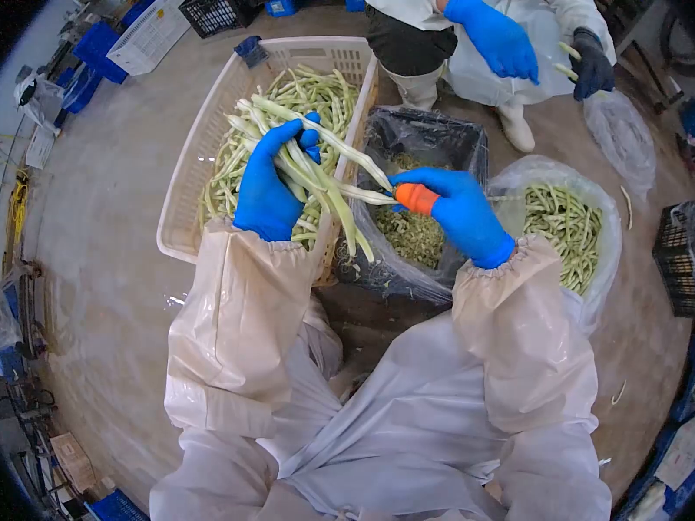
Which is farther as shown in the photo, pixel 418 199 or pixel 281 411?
pixel 281 411

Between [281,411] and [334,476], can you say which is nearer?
[334,476]

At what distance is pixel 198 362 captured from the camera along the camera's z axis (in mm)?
233

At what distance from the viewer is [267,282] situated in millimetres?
256

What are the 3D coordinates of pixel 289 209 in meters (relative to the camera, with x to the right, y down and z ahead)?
(-0.057, -0.050, 0.255)

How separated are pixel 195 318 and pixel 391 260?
1.234 feet

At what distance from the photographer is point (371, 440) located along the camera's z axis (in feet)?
1.073

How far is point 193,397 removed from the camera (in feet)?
0.697

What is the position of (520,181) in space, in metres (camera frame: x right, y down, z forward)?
(0.447, -0.209, 0.564)

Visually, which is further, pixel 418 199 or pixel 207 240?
pixel 418 199

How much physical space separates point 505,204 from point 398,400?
0.557m

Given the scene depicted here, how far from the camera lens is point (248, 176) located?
23.5 centimetres

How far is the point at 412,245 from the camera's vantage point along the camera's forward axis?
2.084 feet

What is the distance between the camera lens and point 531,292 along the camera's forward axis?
0.218m

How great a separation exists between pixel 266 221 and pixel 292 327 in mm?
135

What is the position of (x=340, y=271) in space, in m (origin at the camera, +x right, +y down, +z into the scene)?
(-0.013, 0.022, 0.522)

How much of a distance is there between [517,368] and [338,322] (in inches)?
21.67

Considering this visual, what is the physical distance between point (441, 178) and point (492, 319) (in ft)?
0.540

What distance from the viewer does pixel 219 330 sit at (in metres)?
0.227

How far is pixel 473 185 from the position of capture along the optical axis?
24.2cm

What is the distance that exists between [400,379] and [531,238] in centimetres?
29.3
